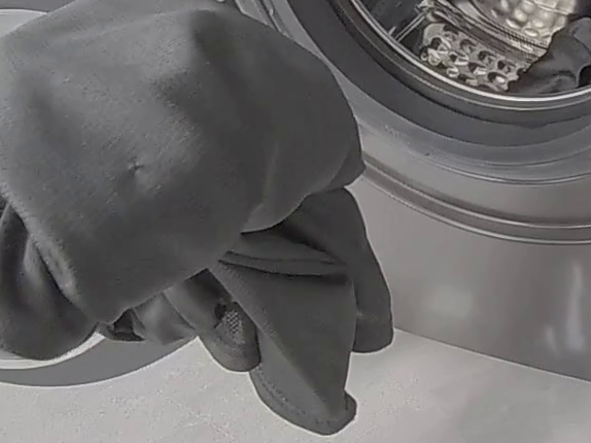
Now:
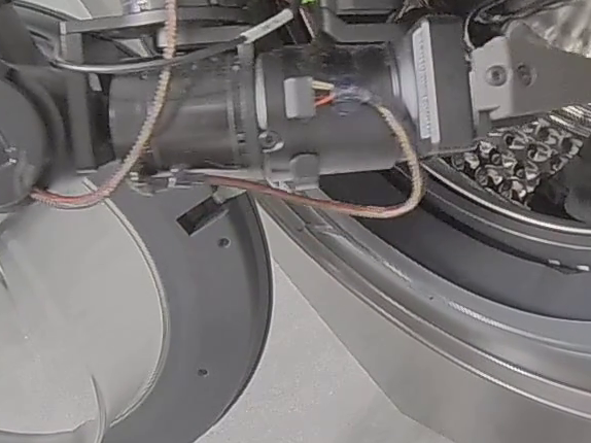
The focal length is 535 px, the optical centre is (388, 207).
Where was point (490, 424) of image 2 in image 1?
[469, 301]
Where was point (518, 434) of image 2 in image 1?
[495, 303]
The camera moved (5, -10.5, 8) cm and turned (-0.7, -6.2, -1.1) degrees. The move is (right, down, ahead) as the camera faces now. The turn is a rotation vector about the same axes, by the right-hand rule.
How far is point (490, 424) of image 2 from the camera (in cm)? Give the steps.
Match in image 1: (469, 301)
Lens distortion: too large to triangulate
Depth by eye ≈ 46.8 cm
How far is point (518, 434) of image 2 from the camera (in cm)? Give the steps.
Match in image 1: (495, 303)
Lens distortion: too large to triangulate
Depth by eye ≈ 44.4 cm
